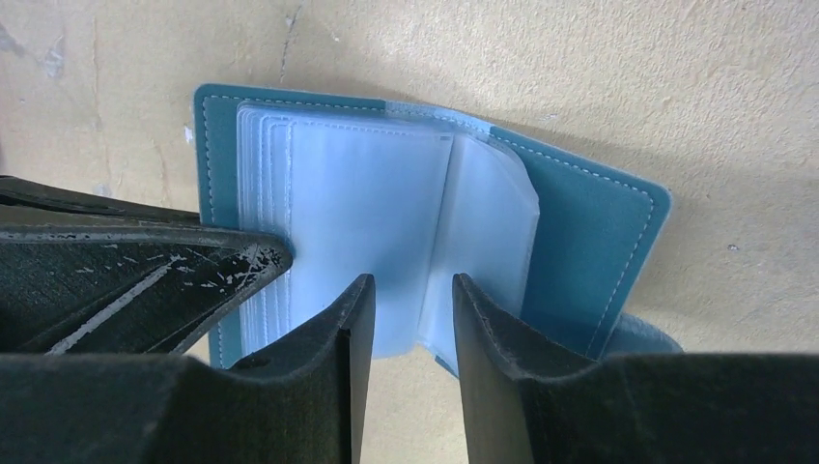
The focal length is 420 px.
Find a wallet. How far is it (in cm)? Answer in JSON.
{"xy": [408, 193], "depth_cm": 14.3}
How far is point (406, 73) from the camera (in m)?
0.15
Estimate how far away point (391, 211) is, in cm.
14.5
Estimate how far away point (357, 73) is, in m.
0.15
